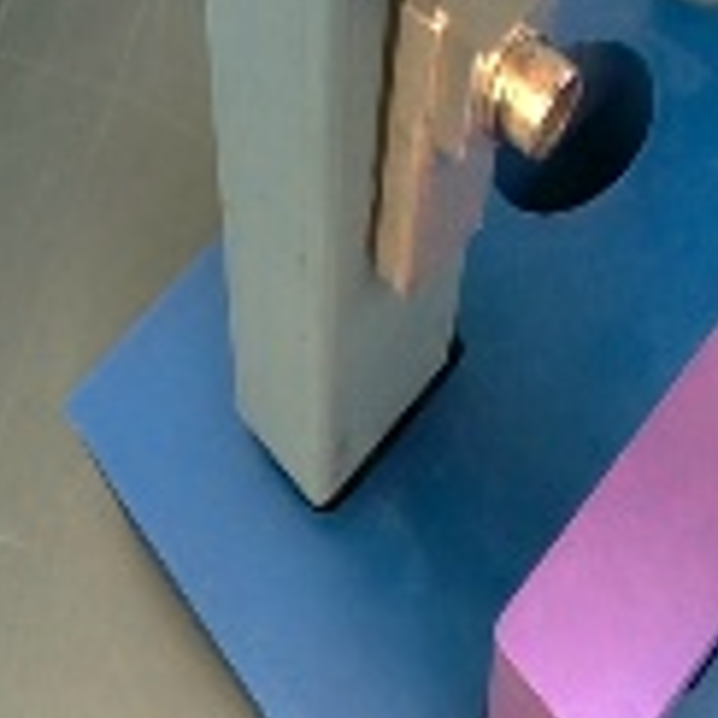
- what is the distance from camera to the point at (x=85, y=144) minus the distance to the point at (x=267, y=444)
Round it.
- 4 inches.
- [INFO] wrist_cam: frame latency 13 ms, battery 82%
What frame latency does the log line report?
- The log line reports a frame latency of 13 ms.
- Along the viewing direction, how far away is the point at (x=467, y=450)? Round it.
- 7 inches.
- Which is closer to the camera if you compare the board at (x=379, y=709) and the point at (x=673, y=403)?
- The point at (x=673, y=403).
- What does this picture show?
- It is a close-up of a pale grey post with a shiny metal fitting on its side, standing on a flat blue surface with a pink block-like piece nearby and a greyish floor beside it.
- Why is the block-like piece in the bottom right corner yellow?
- It isn't yellow; the piece in the bottom right corner is pink.
- From this vantage point, how far off is the point at (x=514, y=656)? Round it.
- 5 inches.
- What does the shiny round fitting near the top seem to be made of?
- It seems to be made of metal.
